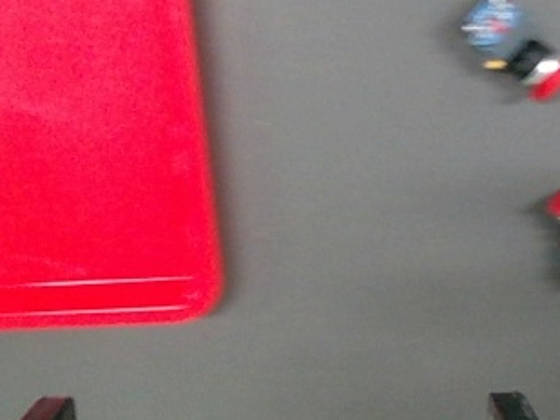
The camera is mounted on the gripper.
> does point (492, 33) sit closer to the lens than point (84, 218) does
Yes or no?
Yes.
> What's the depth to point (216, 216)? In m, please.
Approximately 0.547 m.
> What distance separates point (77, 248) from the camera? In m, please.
Approximately 0.567 m.
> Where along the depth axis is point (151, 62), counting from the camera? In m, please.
Approximately 0.515 m.
